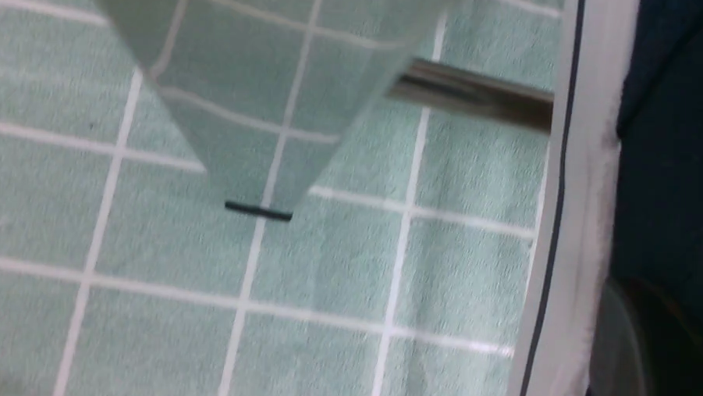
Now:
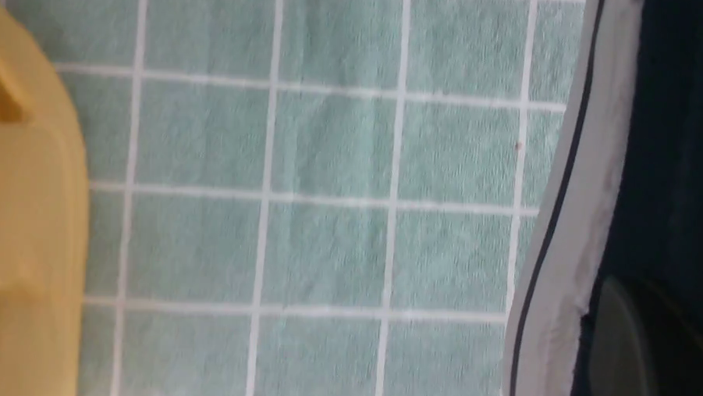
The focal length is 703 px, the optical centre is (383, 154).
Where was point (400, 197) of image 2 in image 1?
out of view
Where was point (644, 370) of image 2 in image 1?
on the gripper
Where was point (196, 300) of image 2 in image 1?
out of view
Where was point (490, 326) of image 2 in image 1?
out of view
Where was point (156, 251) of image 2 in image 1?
out of view
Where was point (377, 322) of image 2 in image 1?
out of view
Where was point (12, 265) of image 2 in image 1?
out of view
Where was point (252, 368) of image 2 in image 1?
out of view
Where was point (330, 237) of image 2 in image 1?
out of view
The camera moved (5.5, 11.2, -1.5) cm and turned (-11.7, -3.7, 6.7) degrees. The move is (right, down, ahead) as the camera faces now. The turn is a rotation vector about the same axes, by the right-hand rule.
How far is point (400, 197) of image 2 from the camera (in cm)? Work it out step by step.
Same point in image 1: out of view, so can't triangulate
Depth ≈ 26.4 cm
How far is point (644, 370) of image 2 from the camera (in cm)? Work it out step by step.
Same point in image 1: it moves with the camera, so can't triangulate
Depth ≈ 8.9 cm
